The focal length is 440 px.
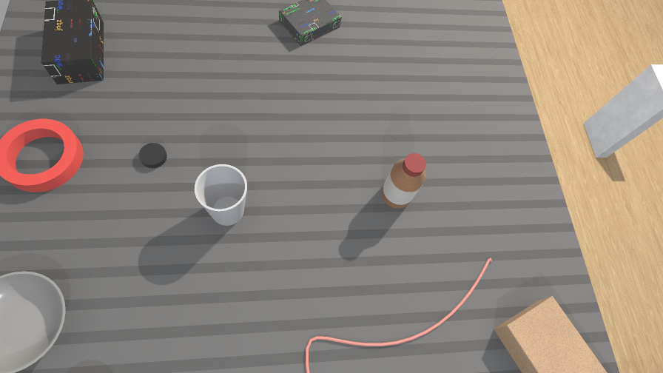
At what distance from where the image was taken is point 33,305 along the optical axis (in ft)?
1.86

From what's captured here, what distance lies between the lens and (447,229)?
2.231ft

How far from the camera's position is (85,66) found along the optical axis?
2.257 ft

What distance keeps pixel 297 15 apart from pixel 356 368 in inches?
23.61

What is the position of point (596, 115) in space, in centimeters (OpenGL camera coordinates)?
(108.9, 29.3, -179.9)

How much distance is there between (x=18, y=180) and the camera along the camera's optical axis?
612mm

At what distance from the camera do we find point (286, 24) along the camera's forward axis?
31.47 inches

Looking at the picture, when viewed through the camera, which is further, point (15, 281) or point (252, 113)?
point (252, 113)

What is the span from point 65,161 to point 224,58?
30.6 centimetres

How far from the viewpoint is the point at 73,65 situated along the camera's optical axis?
0.68 metres

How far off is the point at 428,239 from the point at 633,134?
1.41 metres

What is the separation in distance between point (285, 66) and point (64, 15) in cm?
35.9

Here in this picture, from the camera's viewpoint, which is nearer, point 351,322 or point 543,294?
point 351,322

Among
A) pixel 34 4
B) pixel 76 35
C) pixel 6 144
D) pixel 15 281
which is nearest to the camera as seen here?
pixel 15 281

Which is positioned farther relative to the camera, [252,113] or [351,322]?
[252,113]

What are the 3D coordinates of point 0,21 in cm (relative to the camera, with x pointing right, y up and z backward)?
(-78.2, 39.1, -103.6)

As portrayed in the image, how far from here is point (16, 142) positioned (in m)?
0.64

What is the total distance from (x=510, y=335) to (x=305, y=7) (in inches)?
25.28

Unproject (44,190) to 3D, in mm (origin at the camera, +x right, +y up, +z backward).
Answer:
(-414, -6, -633)

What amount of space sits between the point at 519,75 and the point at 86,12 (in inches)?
30.17

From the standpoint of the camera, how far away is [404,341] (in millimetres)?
599

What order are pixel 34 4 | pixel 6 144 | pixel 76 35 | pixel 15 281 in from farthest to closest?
pixel 34 4 → pixel 76 35 → pixel 6 144 → pixel 15 281

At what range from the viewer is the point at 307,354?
578 millimetres
